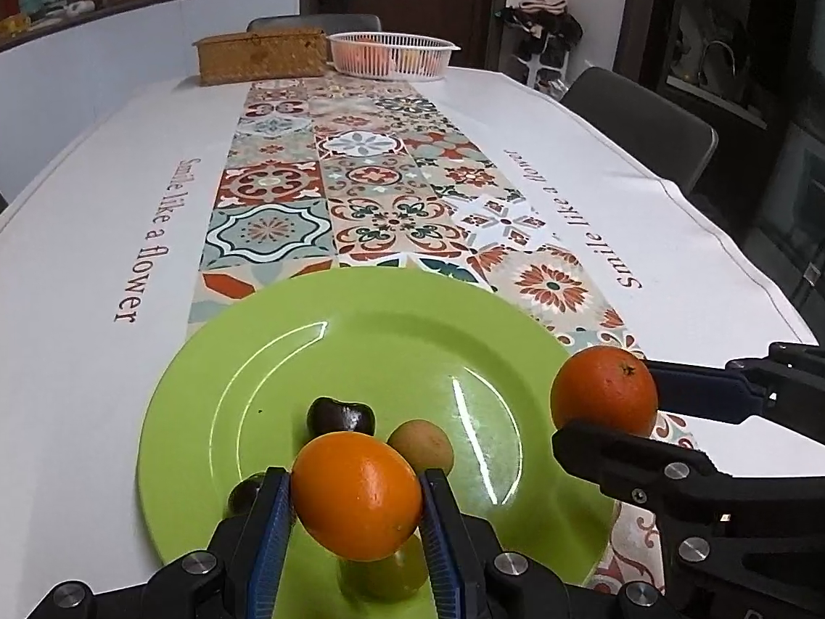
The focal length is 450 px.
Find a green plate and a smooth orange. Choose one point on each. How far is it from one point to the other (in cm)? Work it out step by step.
Green plate: at (409, 343), depth ≈ 24.3 cm
Smooth orange: at (357, 497), depth ≈ 10.3 cm
Gap in the image plane ≈ 5.3 cm
Depth gap = 24.3 - 10.3 = 14.0 cm
Distance = √(gap in the image plane² + depth gap²) = √(5.3² + 14.0²) = 15.0 cm
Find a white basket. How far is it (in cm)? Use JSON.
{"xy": [377, 55], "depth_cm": 69.5}
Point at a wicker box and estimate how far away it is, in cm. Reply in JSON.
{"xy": [284, 52], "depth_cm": 69.2}
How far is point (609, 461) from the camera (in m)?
0.110
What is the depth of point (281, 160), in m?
0.429
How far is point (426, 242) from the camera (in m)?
0.322
